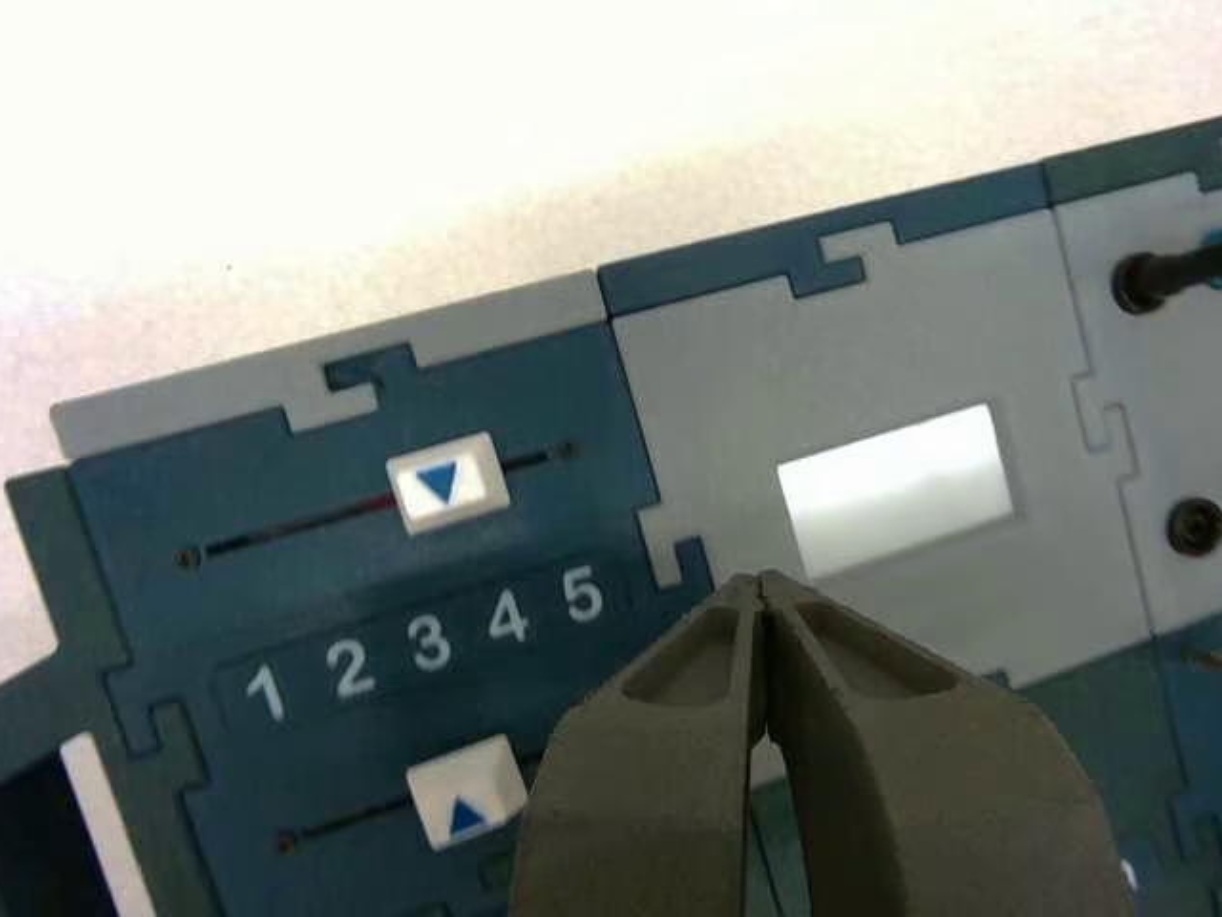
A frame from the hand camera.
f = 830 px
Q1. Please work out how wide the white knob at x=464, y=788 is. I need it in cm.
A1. 1.9

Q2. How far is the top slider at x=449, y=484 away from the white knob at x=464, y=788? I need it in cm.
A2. 5.4

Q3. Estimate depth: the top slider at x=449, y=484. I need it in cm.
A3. 14.3

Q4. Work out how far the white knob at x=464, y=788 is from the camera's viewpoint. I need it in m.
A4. 0.145

